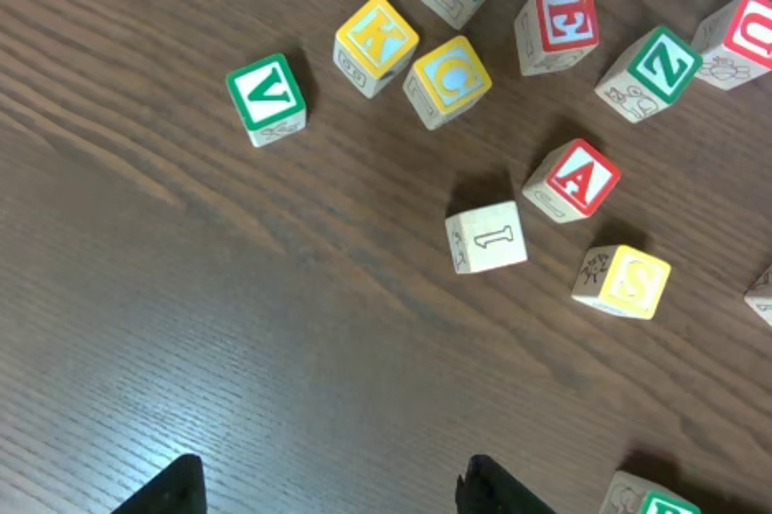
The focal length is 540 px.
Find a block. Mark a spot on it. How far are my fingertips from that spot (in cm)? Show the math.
Where the fingertips would meet: at (323, 486), depth ~ 9.5 cm
Block: at (649, 76), depth ~ 26.2 cm
Ahead = object depth - fingertip depth = 26.2 - 9.5 = 16.7 cm
Right of the fingertips ~ 15.9 cm
Down from the fingertips ~ -14.3 cm
Total distance = sqrt(ahead**2 + right**2 + down**2) = sqrt(16.7**2 + 15.9**2 + (-14.3)**2) = 27.1 cm
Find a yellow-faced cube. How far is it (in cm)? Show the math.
Position in the image: (619, 285)
Opposite edges: (609, 312), (633, 248)
Apparent size = sqrt((633 - 609)**2 + (312 - 248)**2) = 68 px
Real size ~ 3.3 cm
Depth = focal length * real size / apparent size = 540 * 3.3 / 68 = 26.2 cm
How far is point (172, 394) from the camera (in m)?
0.288
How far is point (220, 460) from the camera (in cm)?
29.0
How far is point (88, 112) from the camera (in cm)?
28.1
